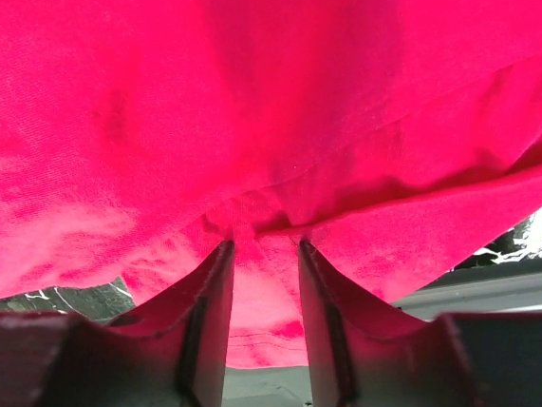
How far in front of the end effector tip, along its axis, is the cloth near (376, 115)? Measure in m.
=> 0.01 m
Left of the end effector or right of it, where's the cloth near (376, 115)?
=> right
